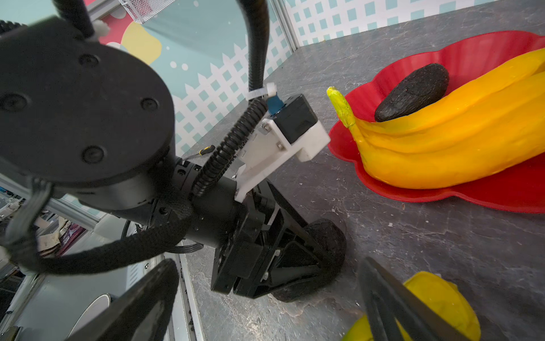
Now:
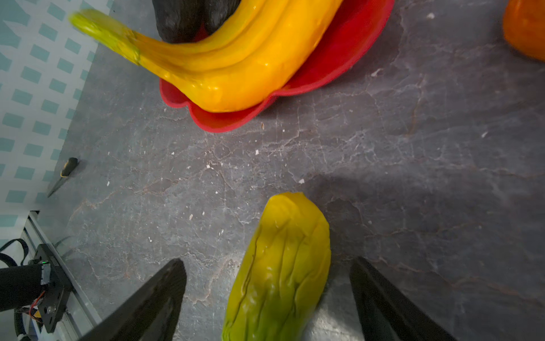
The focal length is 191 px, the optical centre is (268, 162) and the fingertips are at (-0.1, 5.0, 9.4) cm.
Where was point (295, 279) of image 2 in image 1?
out of view
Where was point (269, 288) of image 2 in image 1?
out of view
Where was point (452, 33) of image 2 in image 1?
out of view
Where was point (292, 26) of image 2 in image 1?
[480, 151]
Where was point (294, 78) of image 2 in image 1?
[457, 187]
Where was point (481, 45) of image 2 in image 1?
out of view
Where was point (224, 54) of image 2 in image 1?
[398, 142]
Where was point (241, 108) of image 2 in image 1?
[397, 185]
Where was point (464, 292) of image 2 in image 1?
out of view
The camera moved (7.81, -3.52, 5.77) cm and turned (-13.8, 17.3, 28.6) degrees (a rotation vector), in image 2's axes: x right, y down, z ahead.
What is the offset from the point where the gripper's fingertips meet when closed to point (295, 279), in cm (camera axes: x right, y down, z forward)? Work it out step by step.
Same point in image 1: out of view, so can't triangulate
Estimated depth ~ 9.9 cm
Right of the camera ~ 1.5 cm
Down from the camera ~ 5.7 cm
Offset = (right, down, depth) - fingertips = (1.5, 5.7, 9.9) - (-0.1, 5.0, 9.4) = (1.6, 0.7, 0.5) cm
Is that point where the fingertips would close? yes
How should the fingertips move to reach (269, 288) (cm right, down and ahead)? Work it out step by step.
Same point in image 1: out of view, so can't triangulate
Estimated depth ~ 10.3 cm
Right of the camera ~ 0.1 cm
Down from the camera ~ 6.3 cm
Offset = (right, down, depth) - fingertips = (0.1, 6.3, 10.3) - (-0.1, 5.0, 9.4) = (0.2, 1.3, 0.9) cm
Is that point where the fingertips would close? maybe
